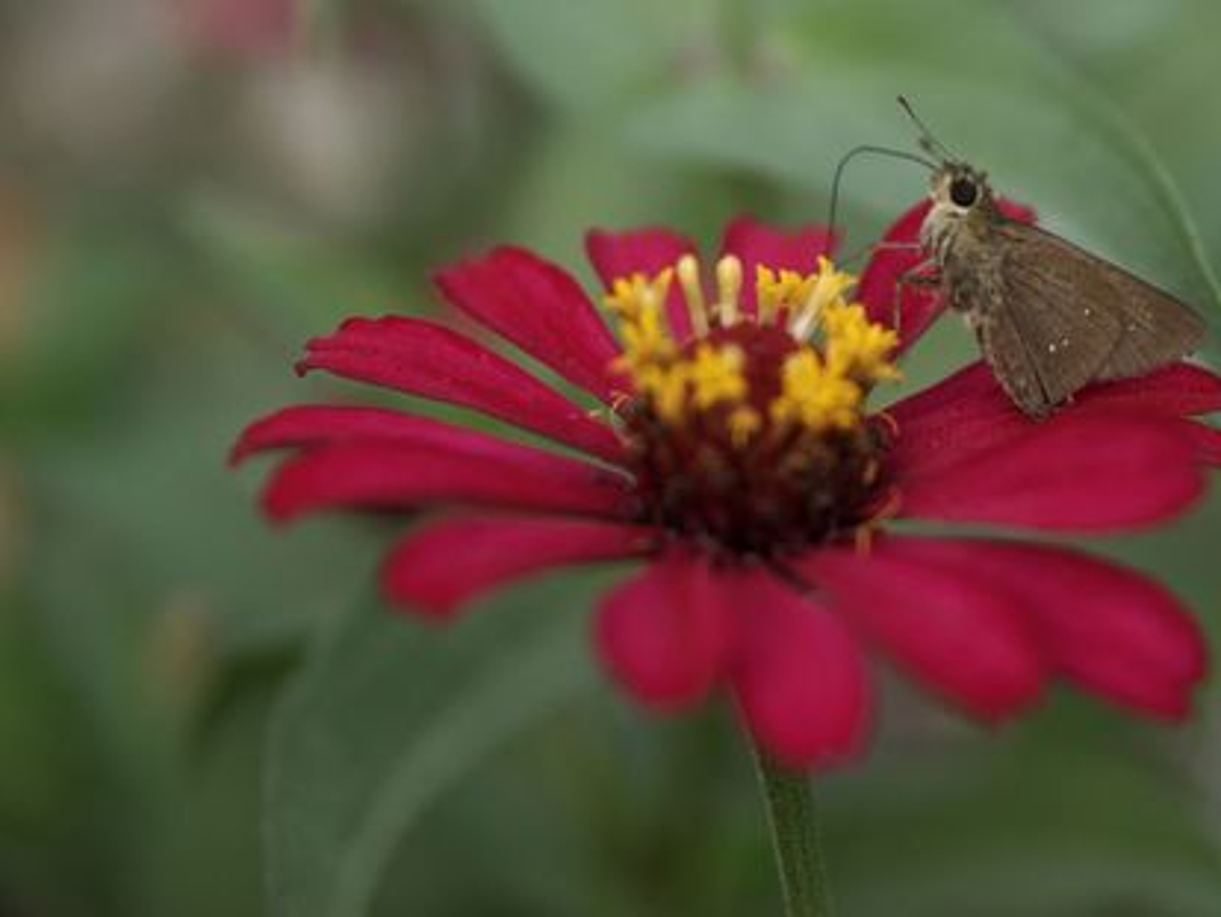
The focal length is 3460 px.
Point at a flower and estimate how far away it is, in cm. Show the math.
Location: (768, 482)
Opposite edges: (263, 420), (1192, 623)
Apparent span = √((1192 − 263)² + (623 − 420)²) = 951 px
Physical span ≈ 5.0 cm
Distance = focal length × physical span / apparent span = 3460 × 5.0 / 951 = 18.2 cm
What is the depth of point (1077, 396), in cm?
19.1
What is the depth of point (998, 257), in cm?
19.1
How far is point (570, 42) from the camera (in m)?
0.231
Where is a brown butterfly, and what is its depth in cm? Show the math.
Location: (1039, 296)
Opposite edges: (901, 101), (1151, 370)
Apparent span = √((1151 − 901)² + (370 − 101)²) = 367 px
Physical span ≈ 2.0 cm
Distance = focal length × physical span / apparent span = 3460 × 2.0 / 367 = 18.9 cm
